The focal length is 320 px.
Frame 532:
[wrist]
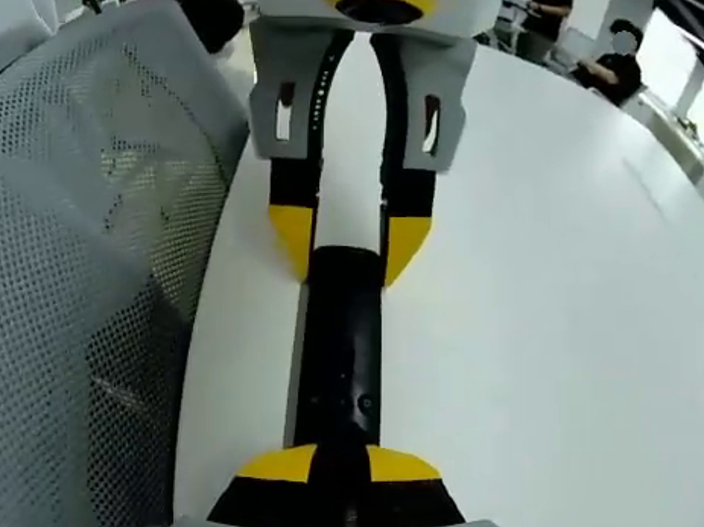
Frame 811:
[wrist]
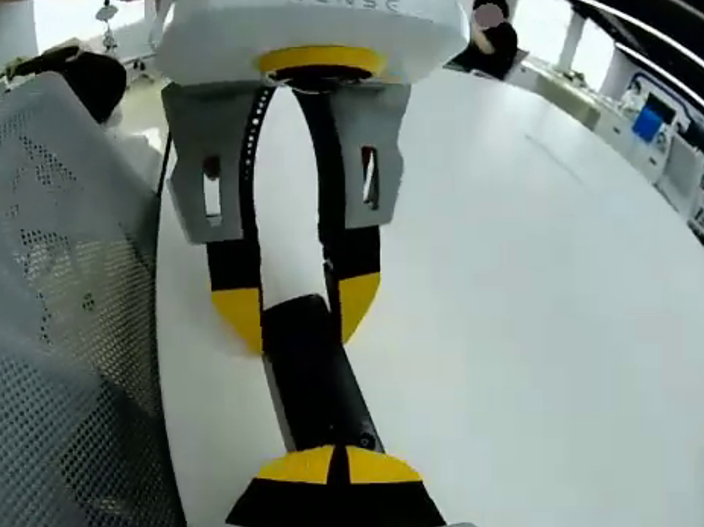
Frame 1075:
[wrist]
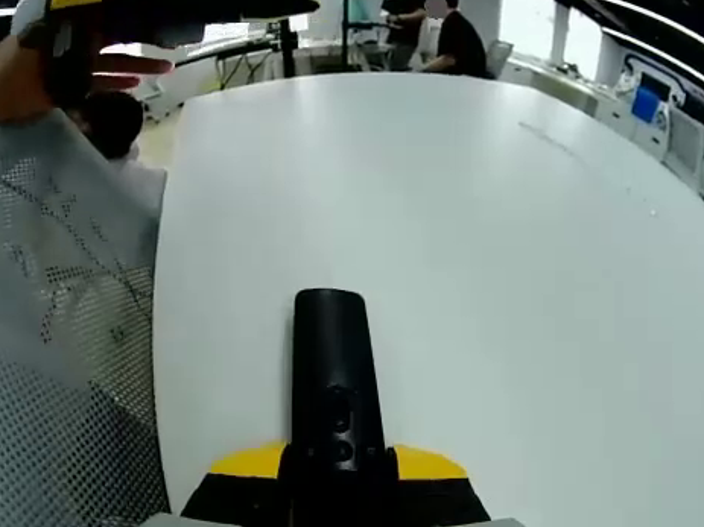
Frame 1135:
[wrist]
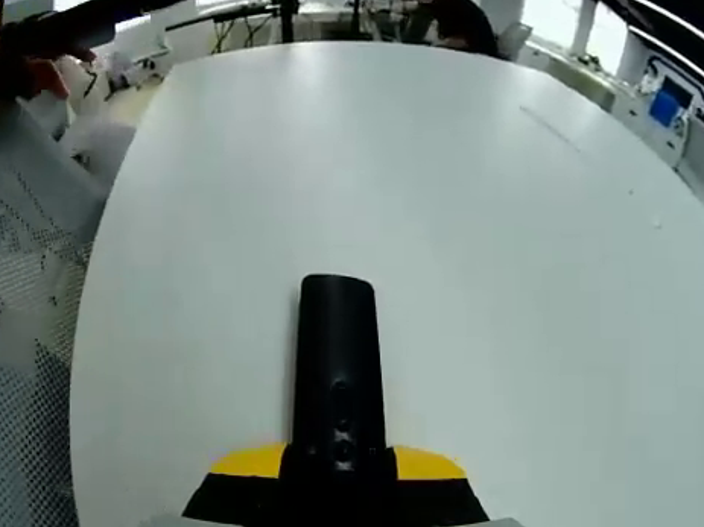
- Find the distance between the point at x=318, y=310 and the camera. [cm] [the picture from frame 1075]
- I'd estimate 14.0 cm.
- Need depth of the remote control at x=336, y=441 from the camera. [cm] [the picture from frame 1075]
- 10.1 cm from the camera.
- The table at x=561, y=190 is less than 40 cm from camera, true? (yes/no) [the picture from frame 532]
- yes
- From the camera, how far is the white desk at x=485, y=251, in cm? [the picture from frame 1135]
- It's roughly 19.8 cm from the lens.
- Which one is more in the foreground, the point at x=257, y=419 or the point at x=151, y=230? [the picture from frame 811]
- The point at x=257, y=419, it seems.
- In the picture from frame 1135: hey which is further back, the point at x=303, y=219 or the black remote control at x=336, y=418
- Probably the point at x=303, y=219.
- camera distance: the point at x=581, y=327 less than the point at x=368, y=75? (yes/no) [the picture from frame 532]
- yes
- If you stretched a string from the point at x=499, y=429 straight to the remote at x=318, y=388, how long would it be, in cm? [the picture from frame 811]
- Around 10.3 cm, point to point.
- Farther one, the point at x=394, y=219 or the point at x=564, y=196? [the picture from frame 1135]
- The point at x=564, y=196, it's more distant.
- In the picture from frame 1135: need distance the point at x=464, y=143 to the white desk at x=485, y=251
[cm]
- Just about 15.8 cm.
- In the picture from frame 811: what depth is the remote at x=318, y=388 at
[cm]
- Roughly 13.8 cm from the viewpoint.
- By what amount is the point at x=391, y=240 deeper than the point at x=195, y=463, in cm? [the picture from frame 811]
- That's about 11.9 cm.
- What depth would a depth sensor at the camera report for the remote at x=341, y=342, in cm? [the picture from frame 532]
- 14.2 cm from the camera.
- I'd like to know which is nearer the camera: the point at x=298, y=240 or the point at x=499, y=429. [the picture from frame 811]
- The point at x=499, y=429 is nearer the lens.
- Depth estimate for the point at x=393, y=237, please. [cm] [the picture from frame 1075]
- Roughly 21.9 cm.
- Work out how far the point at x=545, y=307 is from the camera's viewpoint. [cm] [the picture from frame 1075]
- 17.6 cm or so.
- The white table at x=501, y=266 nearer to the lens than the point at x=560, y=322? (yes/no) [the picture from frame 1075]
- no
